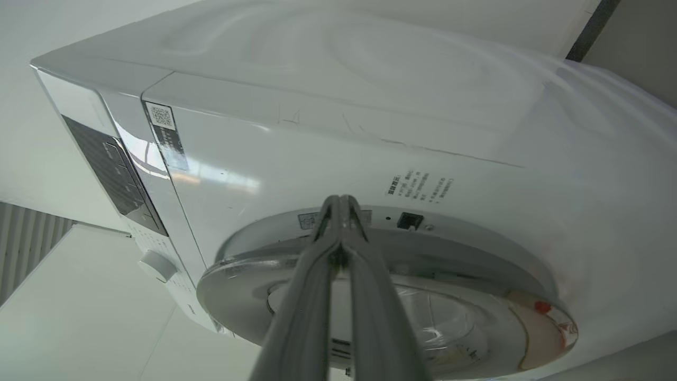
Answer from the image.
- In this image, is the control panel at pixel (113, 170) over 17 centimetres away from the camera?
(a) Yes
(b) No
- (a) Yes
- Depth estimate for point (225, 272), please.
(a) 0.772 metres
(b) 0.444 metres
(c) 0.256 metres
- (c) 0.256 metres
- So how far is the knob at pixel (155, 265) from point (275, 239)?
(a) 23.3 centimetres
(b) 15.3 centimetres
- (a) 23.3 centimetres
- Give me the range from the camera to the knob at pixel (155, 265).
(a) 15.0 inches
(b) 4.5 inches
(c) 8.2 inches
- (a) 15.0 inches
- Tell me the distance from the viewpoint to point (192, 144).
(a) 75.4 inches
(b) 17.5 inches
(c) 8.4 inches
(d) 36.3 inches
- (c) 8.4 inches
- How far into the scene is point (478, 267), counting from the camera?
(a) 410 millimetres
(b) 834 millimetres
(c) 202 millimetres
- (c) 202 millimetres
